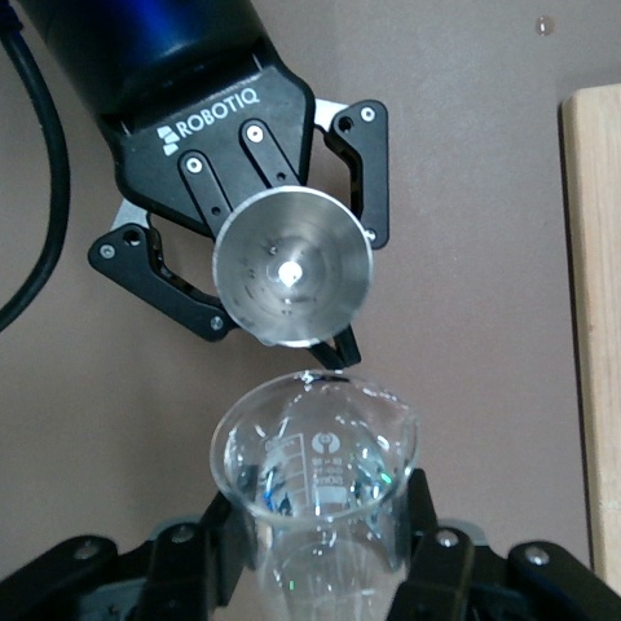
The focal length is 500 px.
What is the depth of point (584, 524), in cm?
31.2
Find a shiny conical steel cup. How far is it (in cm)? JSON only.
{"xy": [293, 252], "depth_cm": 14.3}
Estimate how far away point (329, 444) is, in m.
0.132
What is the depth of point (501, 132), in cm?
27.4
